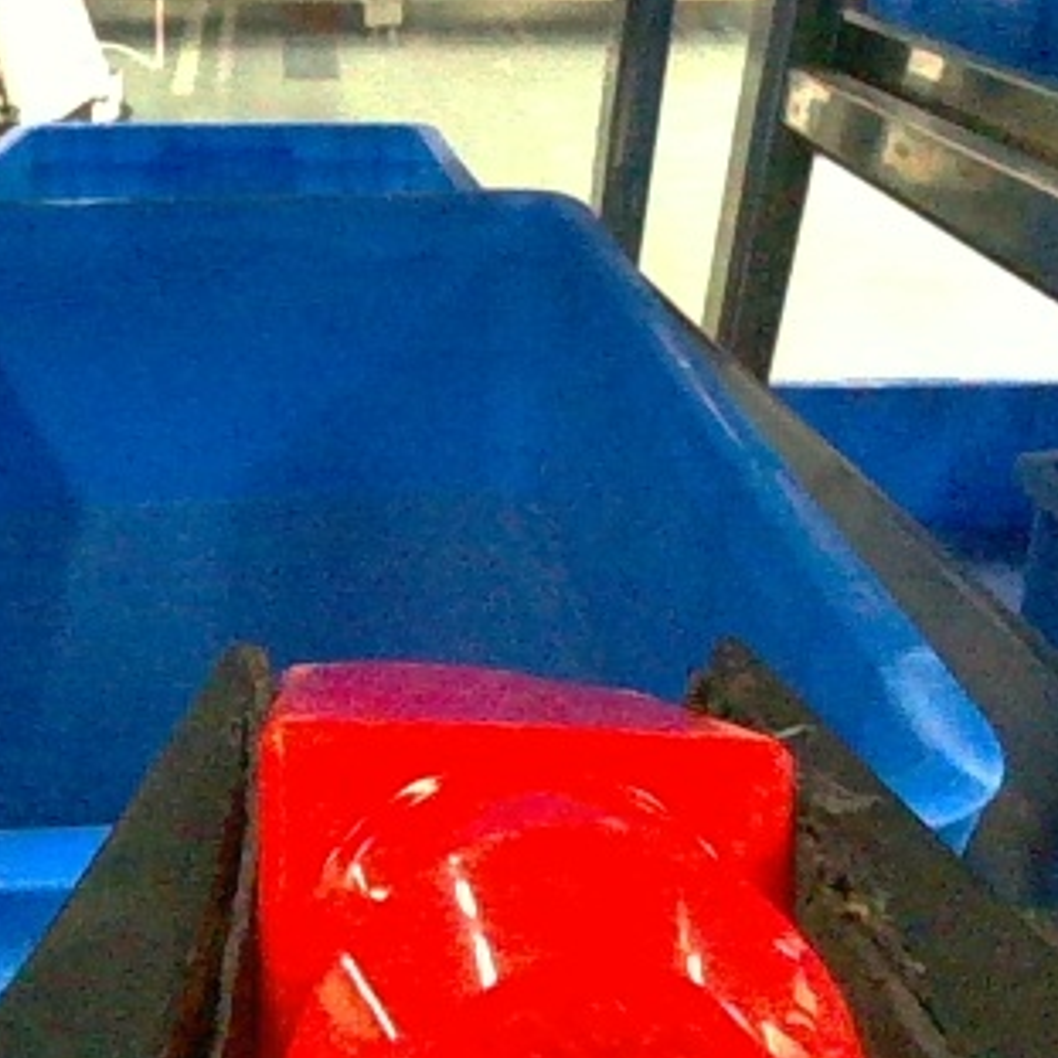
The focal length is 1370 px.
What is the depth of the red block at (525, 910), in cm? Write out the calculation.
Actual span ≈ 2.6 cm
Endpoints: (260, 910), (787, 910)
Span in the image = 787 - 260 = 527 px
Depth = focal length · actual span / span in the image = 1370 · 2.6 / 527 = 6.8 cm
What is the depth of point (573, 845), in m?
0.07
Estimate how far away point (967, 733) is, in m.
0.28
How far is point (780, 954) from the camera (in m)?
0.06
